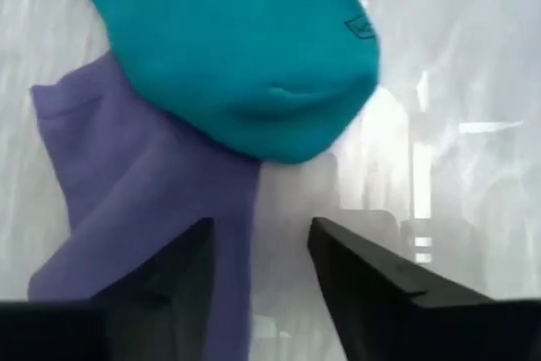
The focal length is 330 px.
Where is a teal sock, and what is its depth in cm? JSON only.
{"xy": [244, 70], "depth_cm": 9.5}
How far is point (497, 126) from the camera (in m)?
0.102
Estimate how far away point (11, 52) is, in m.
0.129
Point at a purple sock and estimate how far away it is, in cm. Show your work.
Position in the image: (144, 211)
Edges: (67, 201), (251, 213)
Size in pixels = √((251 - 67)² + (213 - 201)²) = 184 px
Actual size ≈ 6.7 cm
Depth = focal length × actual size / size in pixels = 330 × 6.7 / 184 = 12.0 cm
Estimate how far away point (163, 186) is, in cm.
10.9
